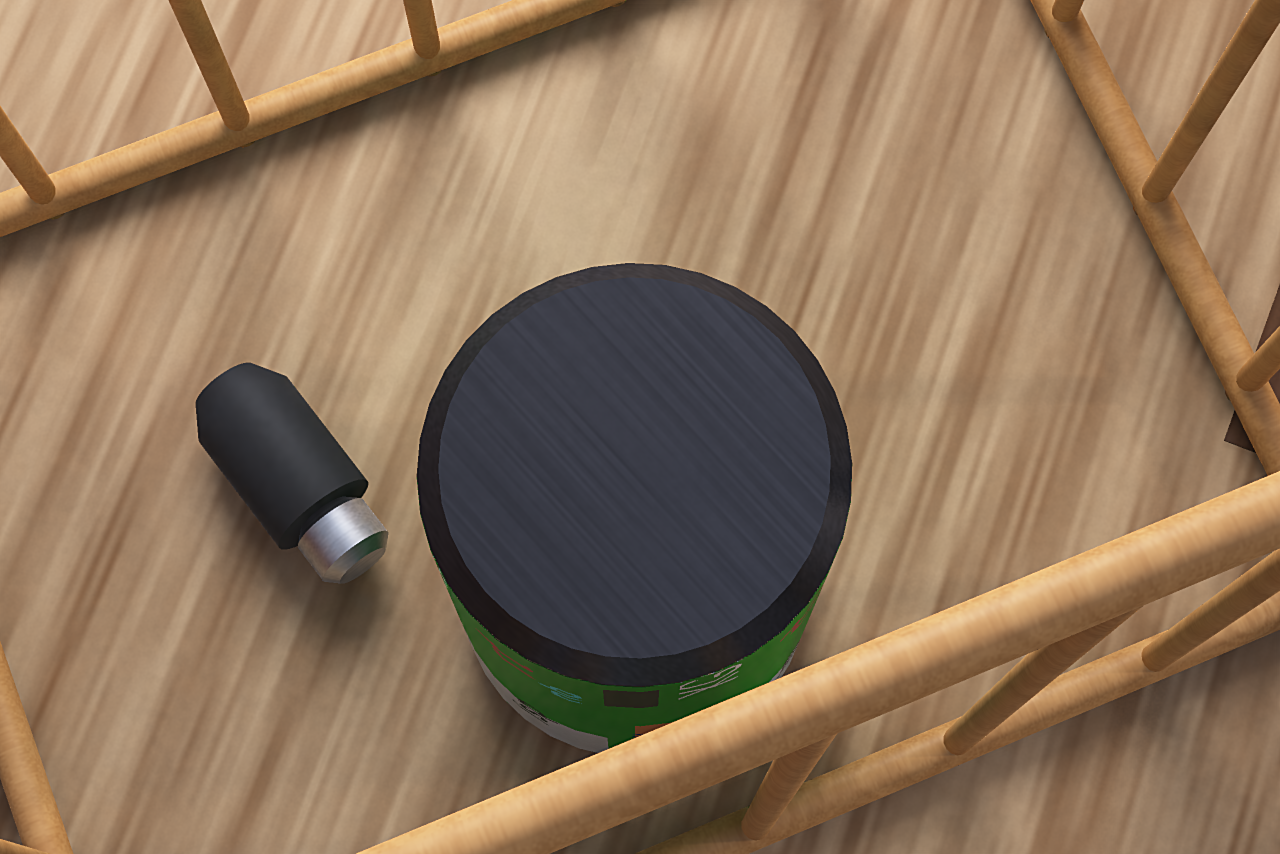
Is the plug at (290, 471) less than 300 millimeters out from the lens? Answer in JSON.

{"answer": false}

How far does the camera sit from the can at (633, 497)? Use millimeters. No need to be exact. Answer in JSON.

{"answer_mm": 377}

What's the camera's distance to the surface at (896, 382)? Use millimeters. No need to be exact. Answer in JSON.

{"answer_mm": 497}

